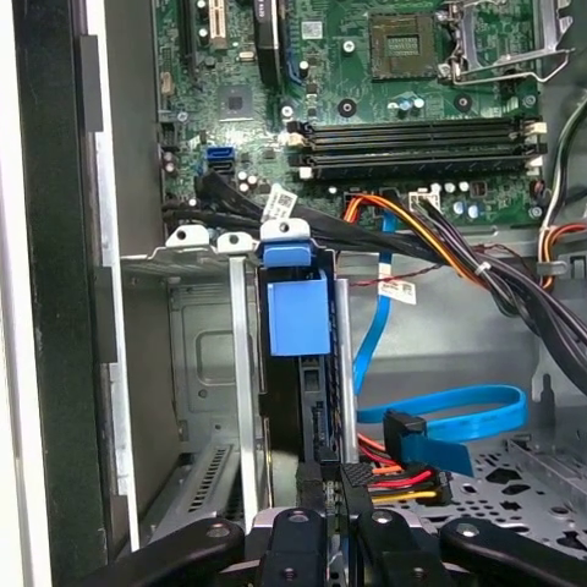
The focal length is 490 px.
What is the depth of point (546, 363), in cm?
27.2
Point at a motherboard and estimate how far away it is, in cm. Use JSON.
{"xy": [329, 100], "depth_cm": 31.2}
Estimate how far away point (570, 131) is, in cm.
30.7
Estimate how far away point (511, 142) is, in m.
0.304
